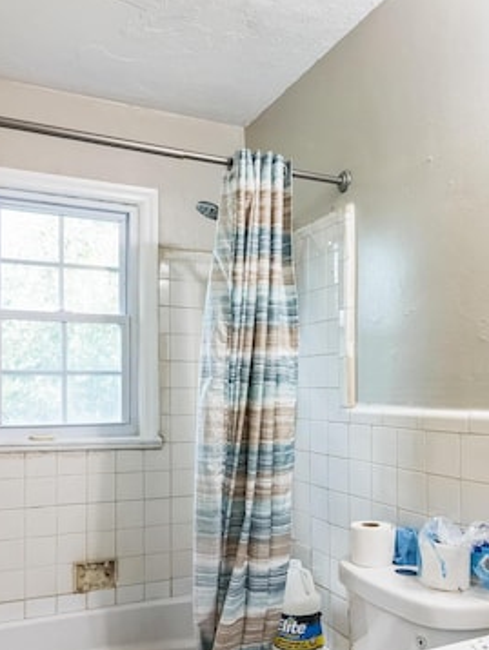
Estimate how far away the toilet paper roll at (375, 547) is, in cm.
143.9
